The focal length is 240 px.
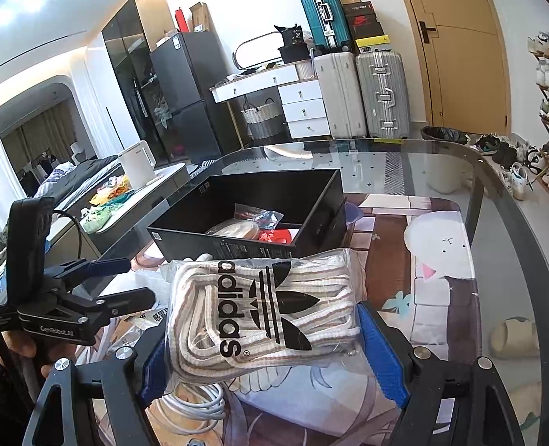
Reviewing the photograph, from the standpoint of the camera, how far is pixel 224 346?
0.085 m

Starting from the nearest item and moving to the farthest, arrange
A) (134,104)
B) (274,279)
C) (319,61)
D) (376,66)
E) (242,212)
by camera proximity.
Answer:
(274,279) < (242,212) < (376,66) < (319,61) < (134,104)

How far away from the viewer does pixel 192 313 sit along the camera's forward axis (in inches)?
3.71

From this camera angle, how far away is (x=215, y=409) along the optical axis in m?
0.115

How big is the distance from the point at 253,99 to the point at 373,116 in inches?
49.91

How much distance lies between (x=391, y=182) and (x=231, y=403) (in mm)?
353

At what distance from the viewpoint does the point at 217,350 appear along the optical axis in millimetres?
84

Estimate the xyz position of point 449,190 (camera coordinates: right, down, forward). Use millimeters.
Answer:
(261, -55, 293)

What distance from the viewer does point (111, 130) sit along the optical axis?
8.962 ft

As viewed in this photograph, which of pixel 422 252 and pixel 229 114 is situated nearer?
pixel 422 252

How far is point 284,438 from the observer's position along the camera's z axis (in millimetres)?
107

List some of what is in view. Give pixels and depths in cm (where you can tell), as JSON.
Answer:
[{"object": "glass table", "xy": [498, 245]}, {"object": "open black cardboard box", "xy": [246, 245], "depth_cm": 17.1}]

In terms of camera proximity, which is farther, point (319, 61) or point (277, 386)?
point (319, 61)

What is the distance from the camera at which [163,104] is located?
2.314 m

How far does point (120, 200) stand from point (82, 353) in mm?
1026

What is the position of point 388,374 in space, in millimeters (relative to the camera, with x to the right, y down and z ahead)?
(41, 53, 66)

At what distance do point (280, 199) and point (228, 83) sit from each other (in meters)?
2.052

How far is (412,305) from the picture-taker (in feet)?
0.544
